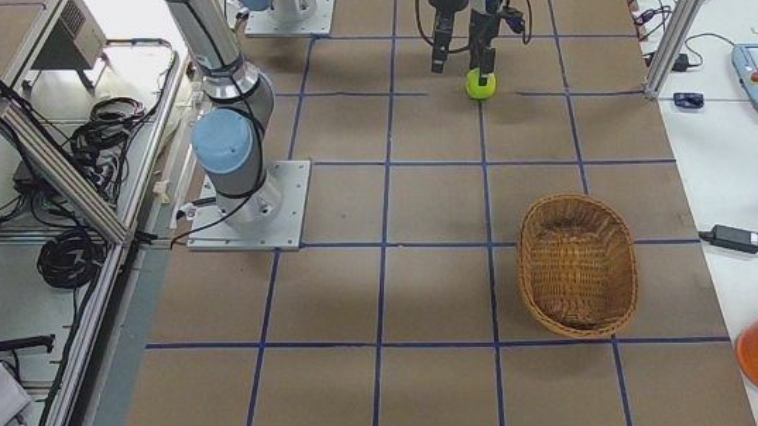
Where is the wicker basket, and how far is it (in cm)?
(578, 261), 113.6 cm
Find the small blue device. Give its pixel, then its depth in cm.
(683, 99), 149.1 cm
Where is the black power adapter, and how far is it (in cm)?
(741, 240), 125.3 cm
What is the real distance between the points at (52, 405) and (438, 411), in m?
1.410
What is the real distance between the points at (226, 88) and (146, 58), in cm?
182.8
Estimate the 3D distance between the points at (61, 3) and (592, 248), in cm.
177.9
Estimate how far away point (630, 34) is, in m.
1.549
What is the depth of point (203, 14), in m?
0.922
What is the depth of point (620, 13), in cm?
160.1
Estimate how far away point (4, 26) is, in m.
1.525
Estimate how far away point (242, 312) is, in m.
1.103
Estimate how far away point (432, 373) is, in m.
1.035
